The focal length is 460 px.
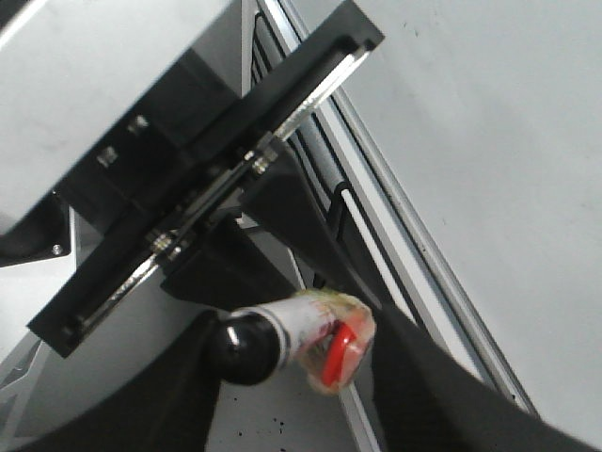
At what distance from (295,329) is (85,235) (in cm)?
40.1

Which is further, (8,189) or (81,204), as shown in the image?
(81,204)

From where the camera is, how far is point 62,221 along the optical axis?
1.410 feet

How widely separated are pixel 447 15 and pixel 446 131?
0.246ft

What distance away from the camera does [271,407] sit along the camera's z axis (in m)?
0.998

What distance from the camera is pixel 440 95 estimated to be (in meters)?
0.325

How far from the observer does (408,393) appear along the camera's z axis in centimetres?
8.8

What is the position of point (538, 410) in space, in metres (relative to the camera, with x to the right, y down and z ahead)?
(0.146, 0.121, 0.290)

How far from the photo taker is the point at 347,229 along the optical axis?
569mm

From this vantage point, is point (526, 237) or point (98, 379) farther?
point (98, 379)

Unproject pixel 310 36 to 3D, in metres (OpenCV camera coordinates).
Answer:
(0.002, -0.056, 0.145)

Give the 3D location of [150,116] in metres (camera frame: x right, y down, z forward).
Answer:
(-0.043, -0.028, 0.130)

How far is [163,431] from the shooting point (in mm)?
66

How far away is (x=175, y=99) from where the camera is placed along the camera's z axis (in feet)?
0.434

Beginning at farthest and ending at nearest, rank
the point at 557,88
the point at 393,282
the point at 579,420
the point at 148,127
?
the point at 393,282 > the point at 579,420 > the point at 557,88 > the point at 148,127

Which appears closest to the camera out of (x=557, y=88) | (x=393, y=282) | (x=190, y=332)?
(x=190, y=332)

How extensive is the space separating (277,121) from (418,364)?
93mm

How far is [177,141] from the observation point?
130 millimetres

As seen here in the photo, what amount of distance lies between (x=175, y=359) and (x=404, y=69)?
32.7 centimetres

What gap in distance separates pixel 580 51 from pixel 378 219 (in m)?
0.249

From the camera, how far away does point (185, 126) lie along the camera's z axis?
133mm

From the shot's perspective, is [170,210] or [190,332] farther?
[170,210]
